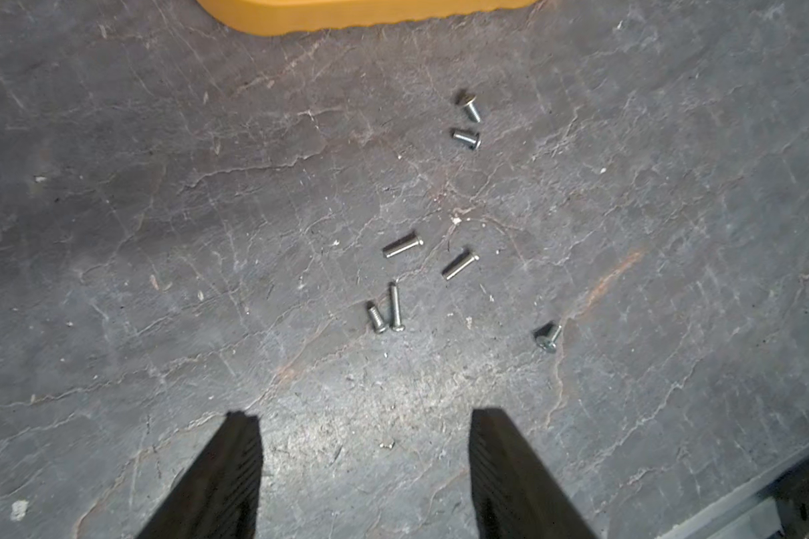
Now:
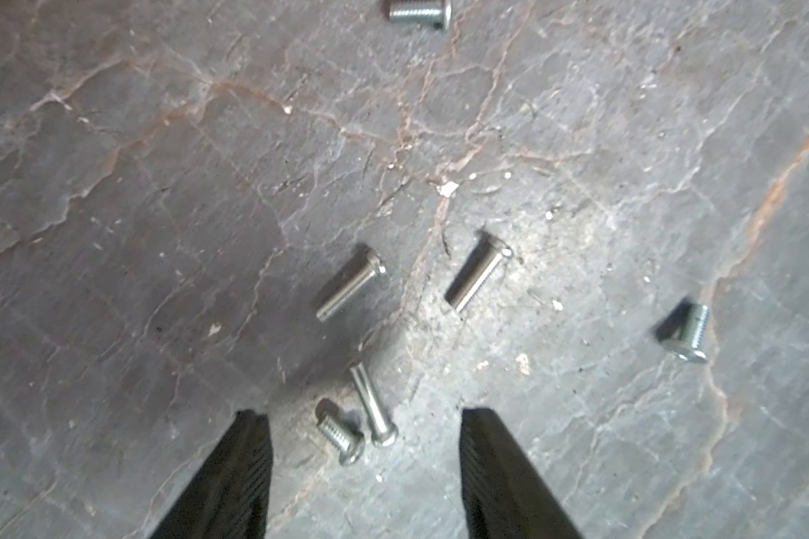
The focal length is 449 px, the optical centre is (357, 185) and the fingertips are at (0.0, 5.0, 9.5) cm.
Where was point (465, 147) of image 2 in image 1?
[468, 204]
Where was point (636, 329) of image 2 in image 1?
[525, 327]
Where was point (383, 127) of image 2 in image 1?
[436, 181]
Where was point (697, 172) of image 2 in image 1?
[567, 260]
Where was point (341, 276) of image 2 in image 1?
[399, 241]
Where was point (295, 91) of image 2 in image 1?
[405, 150]
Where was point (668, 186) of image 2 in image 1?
[553, 260]
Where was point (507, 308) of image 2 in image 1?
[468, 290]
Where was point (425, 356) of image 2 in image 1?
[424, 298]
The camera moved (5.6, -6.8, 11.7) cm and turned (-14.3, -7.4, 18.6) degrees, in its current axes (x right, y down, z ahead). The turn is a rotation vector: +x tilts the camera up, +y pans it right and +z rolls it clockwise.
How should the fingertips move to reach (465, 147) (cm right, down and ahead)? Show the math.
Same point in image 1: (468, 204)
Lens distortion: small
Corrected for the turn = (468, 204) rotated by (14.3, 7.4, -18.6) degrees = (517, 41)
Shift in y = 41 − 147 = -106 px
Pixels from centre = 41 − 185 = -144 px
Depth = (focal length × move down − pixels from centre × move ahead) / shift = (449 × (-6.8) − (-144) × 11.7) / (-106) = (-3053.2 − (-1684.8)) / (-106) = -1368.4 / (-106) = 12.9 cm
Right of the camera = (x − centre x) × depth / focal length = (465 − 357) × 12.9 / 449 = 3.1 cm
Down from the camera = (y − centre y) × depth / focal length = (147 − 185) × 12.9 / 449 = -1.1 cm
From the fingertips = (right, down, depth) − fingertips = (3.1, -1.1, 12.9) − (0.0, 5.0, 9.5) = (3.1, -6.1, 3.4) cm
Is that point where the fingertips would close? no
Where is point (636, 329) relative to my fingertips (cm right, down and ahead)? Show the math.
Same point in image 1: (525, 327)
Lens distortion: small
Corrected for the turn = (525, 327) rotated by (14.3, 7.4, -18.6) degrees = (608, 146)
Shift in y = 146 − 329 = -183 px
Pixels from centre = 146 − 185 = -39 px
Depth = (focal length × move down − pixels from centre × move ahead) / shift = (449 × (-6.8) − (-39) × 11.7) / (-183) = (-3053.2 − (-456.3)) / (-183) = -2596.9 / (-183) = 14.2 cm
Right of the camera ≈ 8.8 cm
Down from the camera ≈ 4.3 cm
From the fingertips = (right, down, depth) − fingertips = (8.8, 4.3, 14.2) − (0.0, 5.0, 9.5) = (8.8, -0.7, 4.7) cm
Is that point where the fingertips would close? no
